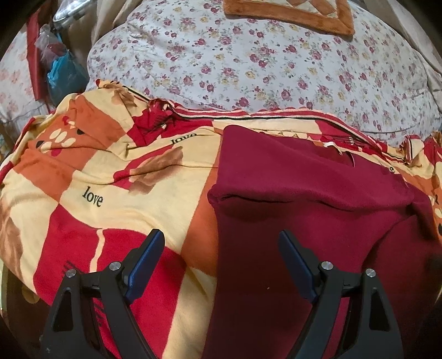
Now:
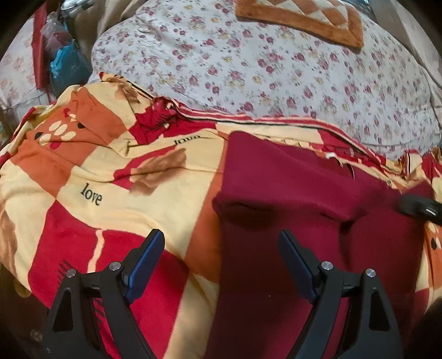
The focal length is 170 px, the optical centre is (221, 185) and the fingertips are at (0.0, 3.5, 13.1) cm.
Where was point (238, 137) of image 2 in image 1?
[232, 131]
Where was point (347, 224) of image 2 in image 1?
[349, 211]
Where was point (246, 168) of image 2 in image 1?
[241, 160]
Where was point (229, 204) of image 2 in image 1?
[224, 197]
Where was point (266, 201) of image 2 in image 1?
[263, 191]
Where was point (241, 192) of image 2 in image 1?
[237, 184]
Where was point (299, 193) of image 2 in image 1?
[296, 182]
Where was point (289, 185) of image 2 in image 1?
[285, 175]
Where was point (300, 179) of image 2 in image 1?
[297, 168]
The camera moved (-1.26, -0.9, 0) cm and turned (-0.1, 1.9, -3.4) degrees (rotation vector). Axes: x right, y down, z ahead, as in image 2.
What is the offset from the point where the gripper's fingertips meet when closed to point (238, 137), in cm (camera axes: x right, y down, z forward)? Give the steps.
Match in image 1: (232, 131)
Lens distortion: small
Corrected for the turn = (232, 131) rotated by (0.1, -1.9, 3.4) degrees = (230, 131)
Disparity in x = 230 − 238 = -8 px, too small to triangulate
Estimated depth ≈ 25.9 cm
Right of the camera ≈ 2.7 cm
Down from the camera ≈ -7.6 cm
Offset = (right, down, depth) − fingertips = (2.7, -7.6, 25.9) − (0.0, 3.5, 13.1) = (2.7, -11.1, 12.8) cm
Would the fingertips close on that exact spot? no
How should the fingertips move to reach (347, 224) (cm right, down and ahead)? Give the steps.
Match in image 1: (349, 211)
Lens distortion: too large to triangulate
Estimated depth ≈ 17.6 cm
Right of the camera ≈ 16.7 cm
Down from the camera ≈ 5.2 cm
Offset = (right, down, depth) − fingertips = (16.7, 5.2, 17.6) − (0.0, 3.5, 13.1) = (16.7, 1.7, 4.5) cm
Would the fingertips close on that exact spot? no
